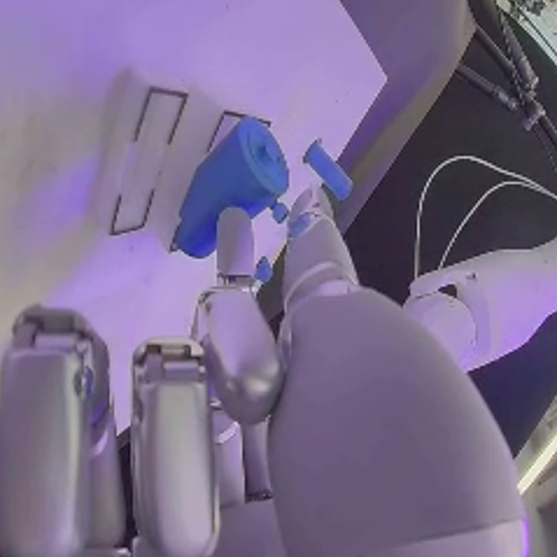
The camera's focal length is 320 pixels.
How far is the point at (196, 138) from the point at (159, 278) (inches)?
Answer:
4 inches
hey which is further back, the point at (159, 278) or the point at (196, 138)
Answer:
the point at (159, 278)
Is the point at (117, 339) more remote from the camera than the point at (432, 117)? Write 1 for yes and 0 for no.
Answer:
0
